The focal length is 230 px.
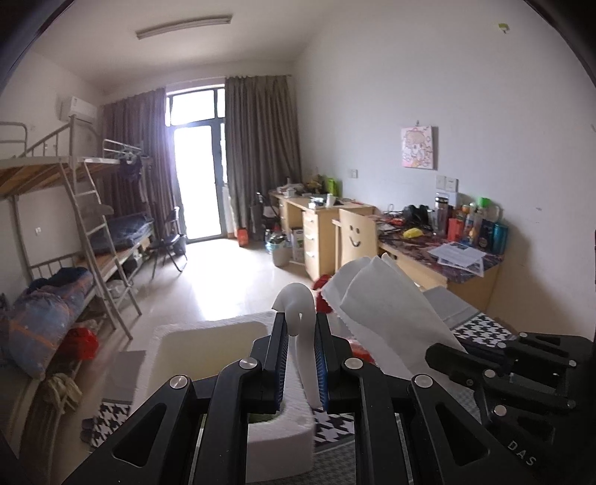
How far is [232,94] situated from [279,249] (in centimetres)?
265.6

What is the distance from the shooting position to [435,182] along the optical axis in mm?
1242

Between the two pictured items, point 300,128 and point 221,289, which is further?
point 300,128

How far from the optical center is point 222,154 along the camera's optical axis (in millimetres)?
3312

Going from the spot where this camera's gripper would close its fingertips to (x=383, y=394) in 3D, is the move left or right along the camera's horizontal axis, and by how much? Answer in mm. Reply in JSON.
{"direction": "right", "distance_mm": 28}

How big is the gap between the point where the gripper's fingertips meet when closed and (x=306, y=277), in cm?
227.0

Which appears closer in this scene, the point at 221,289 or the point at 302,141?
the point at 221,289

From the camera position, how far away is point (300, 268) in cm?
259.0

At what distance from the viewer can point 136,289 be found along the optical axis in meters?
2.18

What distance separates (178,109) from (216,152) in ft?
3.56

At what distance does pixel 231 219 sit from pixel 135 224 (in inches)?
63.13

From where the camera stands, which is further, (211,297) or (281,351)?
(211,297)

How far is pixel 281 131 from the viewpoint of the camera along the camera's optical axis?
331.7cm

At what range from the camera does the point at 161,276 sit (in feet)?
8.19

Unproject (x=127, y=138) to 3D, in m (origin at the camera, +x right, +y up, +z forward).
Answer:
(-2.734, 1.921, 2.484)

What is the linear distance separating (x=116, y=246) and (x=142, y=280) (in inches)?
22.30

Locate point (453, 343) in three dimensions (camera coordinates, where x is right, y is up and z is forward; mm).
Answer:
(101, -55, 119)

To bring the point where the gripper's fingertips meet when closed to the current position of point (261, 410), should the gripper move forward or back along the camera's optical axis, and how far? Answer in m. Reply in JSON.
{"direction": "back", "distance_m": 0.064}

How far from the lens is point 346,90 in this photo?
186.2cm

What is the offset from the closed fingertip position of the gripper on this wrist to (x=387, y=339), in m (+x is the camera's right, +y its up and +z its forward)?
(0.064, -0.023, 0.022)

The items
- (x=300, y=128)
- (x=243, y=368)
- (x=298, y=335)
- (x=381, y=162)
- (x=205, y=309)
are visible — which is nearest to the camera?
(x=243, y=368)

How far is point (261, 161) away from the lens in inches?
133.87

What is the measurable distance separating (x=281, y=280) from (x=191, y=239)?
7.079 feet

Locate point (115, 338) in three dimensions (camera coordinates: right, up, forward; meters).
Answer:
(-1.540, -0.660, 1.372)

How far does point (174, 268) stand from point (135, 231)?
777 mm

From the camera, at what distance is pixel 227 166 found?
10.740 ft

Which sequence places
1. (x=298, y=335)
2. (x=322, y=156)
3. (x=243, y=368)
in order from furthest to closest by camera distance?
(x=322, y=156) > (x=298, y=335) > (x=243, y=368)
